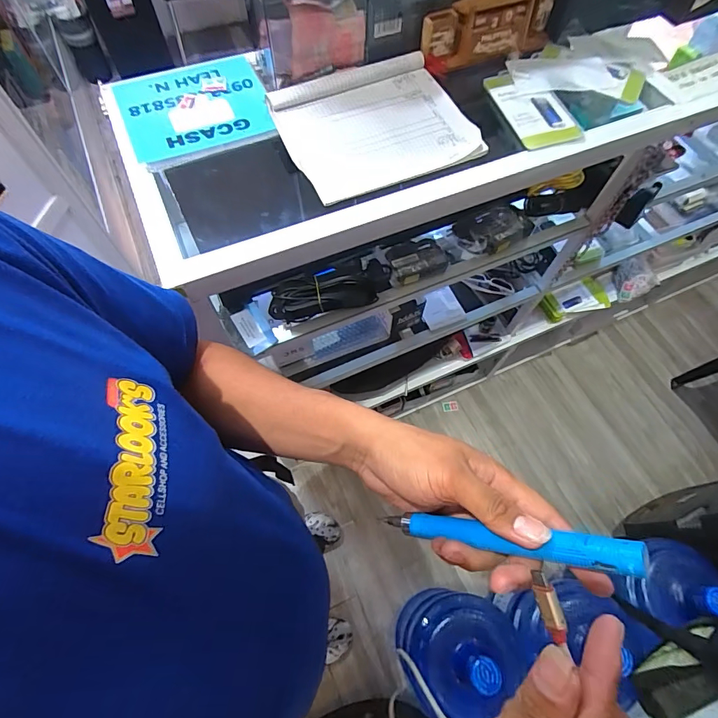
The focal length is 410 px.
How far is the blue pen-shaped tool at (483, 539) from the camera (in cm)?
27.6
